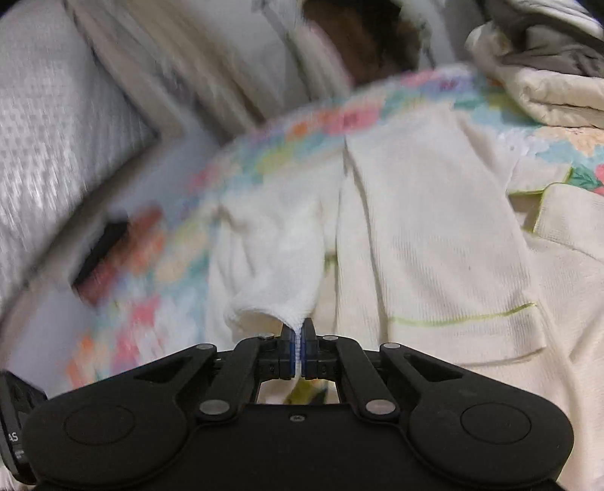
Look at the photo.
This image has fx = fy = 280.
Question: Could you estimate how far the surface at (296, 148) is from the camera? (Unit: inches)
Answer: 24.7 inches.

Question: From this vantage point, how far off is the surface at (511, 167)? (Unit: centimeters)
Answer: 22.7 centimeters.

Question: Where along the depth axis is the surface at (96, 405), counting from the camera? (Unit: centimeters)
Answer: 4.8 centimeters.

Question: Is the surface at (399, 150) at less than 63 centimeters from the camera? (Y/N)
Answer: Y.

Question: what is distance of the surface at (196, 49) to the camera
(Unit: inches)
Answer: 41.5 inches.

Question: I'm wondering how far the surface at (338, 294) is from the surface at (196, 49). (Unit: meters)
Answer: 1.462 meters.

